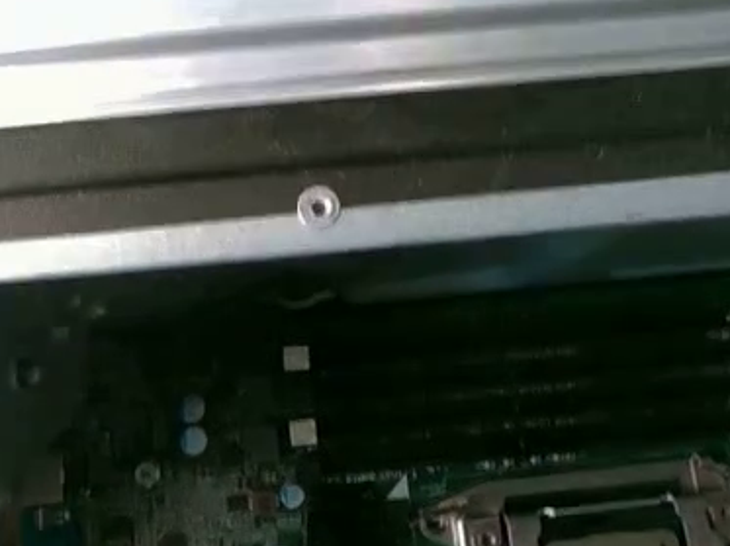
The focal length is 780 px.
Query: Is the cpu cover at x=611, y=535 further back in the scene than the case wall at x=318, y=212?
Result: Yes.
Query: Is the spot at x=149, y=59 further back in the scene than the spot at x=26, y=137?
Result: Yes.
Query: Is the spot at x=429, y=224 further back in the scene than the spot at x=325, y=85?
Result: No.
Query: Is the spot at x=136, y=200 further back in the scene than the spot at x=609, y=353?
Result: No.
